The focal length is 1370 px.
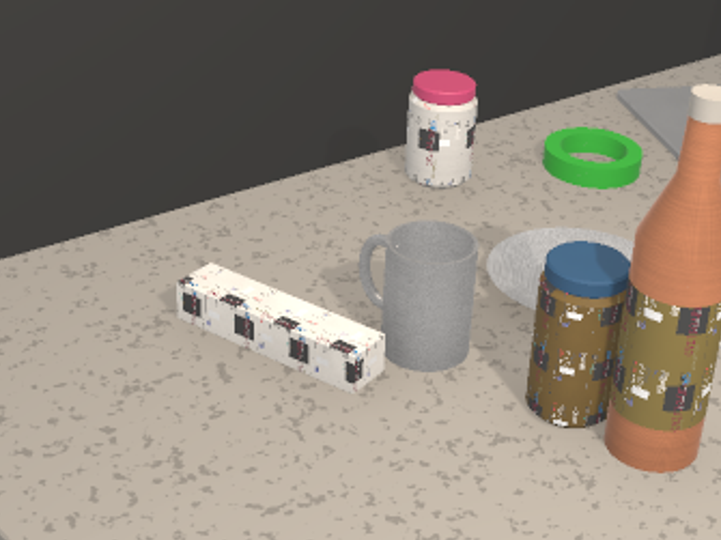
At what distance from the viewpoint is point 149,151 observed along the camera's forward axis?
62.40 inches

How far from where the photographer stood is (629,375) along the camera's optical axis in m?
1.01

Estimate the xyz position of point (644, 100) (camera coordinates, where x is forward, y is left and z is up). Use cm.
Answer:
(166.1, -35.0, 21.1)

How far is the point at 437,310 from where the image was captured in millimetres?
1117

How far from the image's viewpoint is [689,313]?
0.96m

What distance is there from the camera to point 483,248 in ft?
4.39

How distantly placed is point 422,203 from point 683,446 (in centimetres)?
47.5

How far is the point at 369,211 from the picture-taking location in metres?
1.39

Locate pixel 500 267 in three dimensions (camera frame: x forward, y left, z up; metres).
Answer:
(1.275, -0.130, 0.002)

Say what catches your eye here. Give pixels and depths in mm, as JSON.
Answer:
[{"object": "jar", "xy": [440, 130], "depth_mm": 1407}, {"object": "bottle", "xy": [676, 302], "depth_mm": 961}]

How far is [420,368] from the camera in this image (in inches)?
45.10

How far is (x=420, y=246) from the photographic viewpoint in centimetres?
116.9

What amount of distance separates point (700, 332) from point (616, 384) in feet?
0.29
